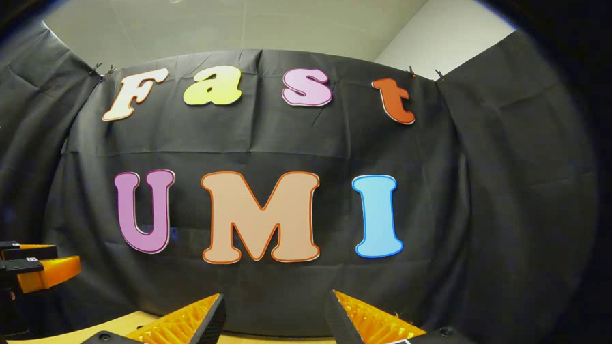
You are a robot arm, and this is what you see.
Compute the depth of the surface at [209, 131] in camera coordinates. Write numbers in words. Six hundred seventy-one millimetres.
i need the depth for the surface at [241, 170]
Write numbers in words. Six hundred forty-three millimetres.
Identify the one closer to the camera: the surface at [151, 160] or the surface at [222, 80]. The surface at [151, 160].
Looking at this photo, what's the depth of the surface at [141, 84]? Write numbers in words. Seven hundred eight millimetres.
